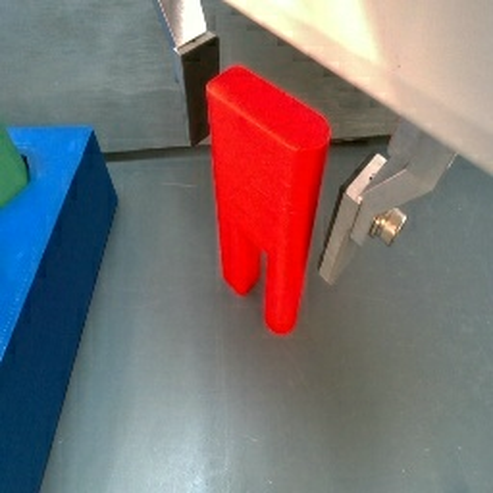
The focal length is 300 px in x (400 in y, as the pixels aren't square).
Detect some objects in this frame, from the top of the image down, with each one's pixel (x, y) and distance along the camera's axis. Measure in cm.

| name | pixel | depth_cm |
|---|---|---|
| red plastic block | [268, 147] | 10.8 |
| blue box | [54, 232] | 15.7 |

